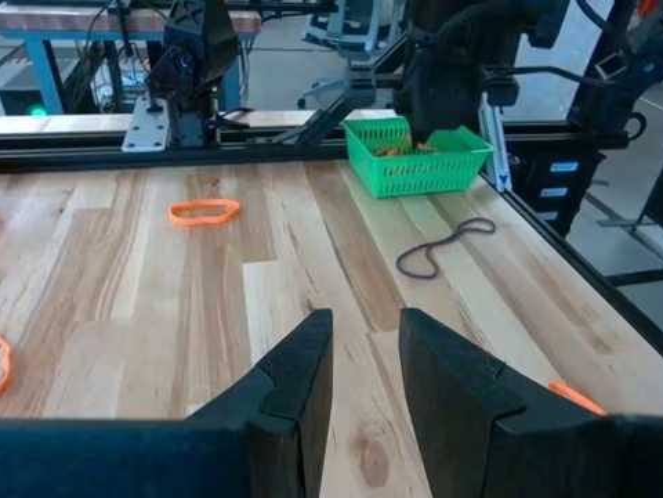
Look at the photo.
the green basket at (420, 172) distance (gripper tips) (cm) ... 42.2
